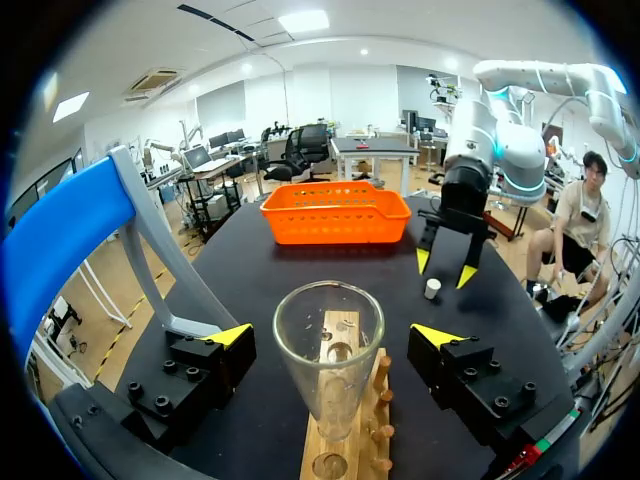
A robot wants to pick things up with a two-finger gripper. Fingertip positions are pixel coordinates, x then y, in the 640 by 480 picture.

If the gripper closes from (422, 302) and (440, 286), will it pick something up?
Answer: Yes

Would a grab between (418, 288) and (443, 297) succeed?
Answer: Yes

